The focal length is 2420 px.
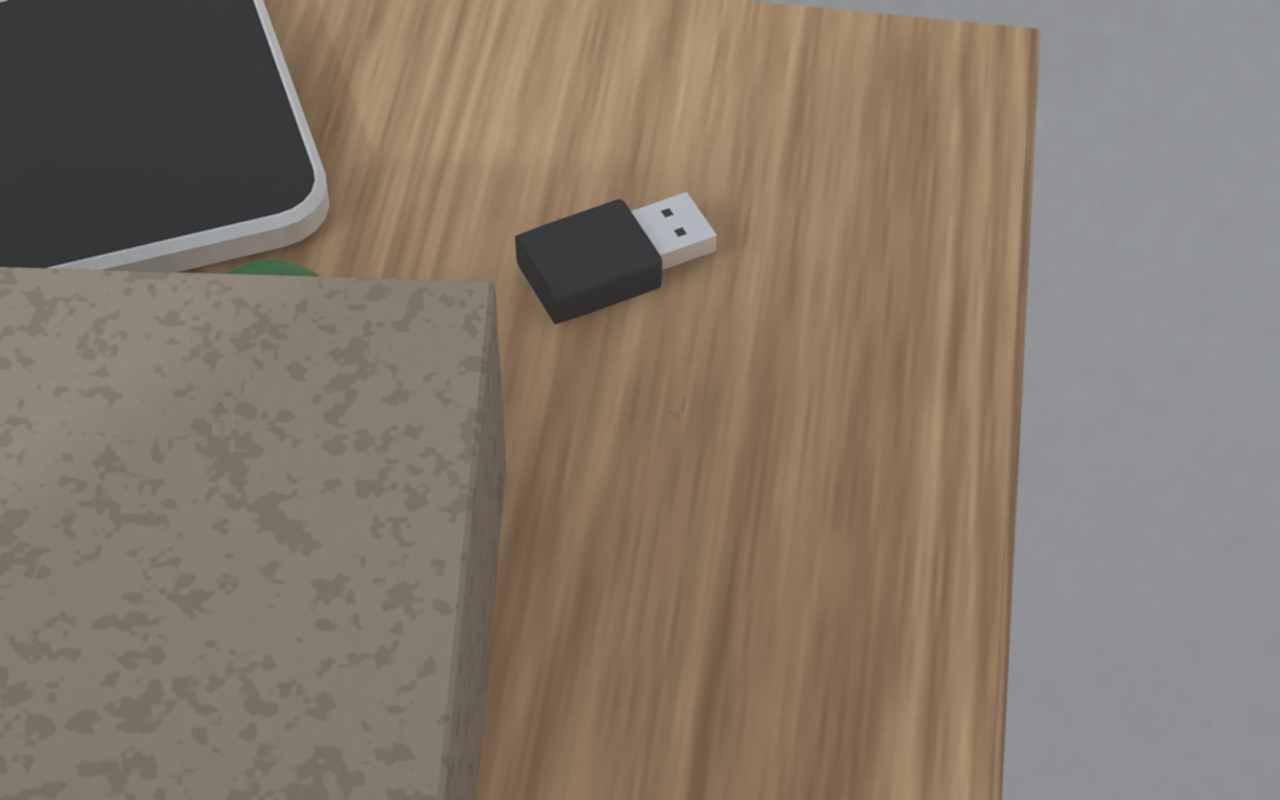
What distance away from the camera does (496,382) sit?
0.379 meters

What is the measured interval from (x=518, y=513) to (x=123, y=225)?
0.303 feet

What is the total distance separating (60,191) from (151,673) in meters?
0.140

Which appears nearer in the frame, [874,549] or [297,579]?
[297,579]

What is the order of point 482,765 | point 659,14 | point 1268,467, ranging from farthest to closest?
point 1268,467, point 659,14, point 482,765

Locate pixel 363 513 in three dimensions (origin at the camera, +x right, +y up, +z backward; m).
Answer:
(-0.039, -0.016, -0.341)

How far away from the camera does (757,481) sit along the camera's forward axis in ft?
1.330

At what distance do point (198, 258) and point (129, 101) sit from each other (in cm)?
3.9

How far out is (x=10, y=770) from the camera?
1.032 ft

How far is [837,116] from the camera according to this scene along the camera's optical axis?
46.1cm

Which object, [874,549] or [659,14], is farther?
[659,14]

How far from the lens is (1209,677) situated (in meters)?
1.300

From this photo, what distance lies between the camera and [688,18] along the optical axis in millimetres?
479

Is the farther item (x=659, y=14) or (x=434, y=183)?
(x=659, y=14)

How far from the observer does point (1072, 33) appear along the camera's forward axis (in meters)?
1.625

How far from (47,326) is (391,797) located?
98 millimetres

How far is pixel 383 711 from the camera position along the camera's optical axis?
1.052ft

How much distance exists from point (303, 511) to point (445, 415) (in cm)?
2.6

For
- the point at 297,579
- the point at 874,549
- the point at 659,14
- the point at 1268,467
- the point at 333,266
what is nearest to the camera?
the point at 297,579

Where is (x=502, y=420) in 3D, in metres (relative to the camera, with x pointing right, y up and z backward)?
(-0.022, -0.003, -0.394)

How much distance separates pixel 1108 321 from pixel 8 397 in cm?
117.0

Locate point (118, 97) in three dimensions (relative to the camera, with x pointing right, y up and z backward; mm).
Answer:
(-97, 56, -452)

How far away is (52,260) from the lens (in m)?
0.425
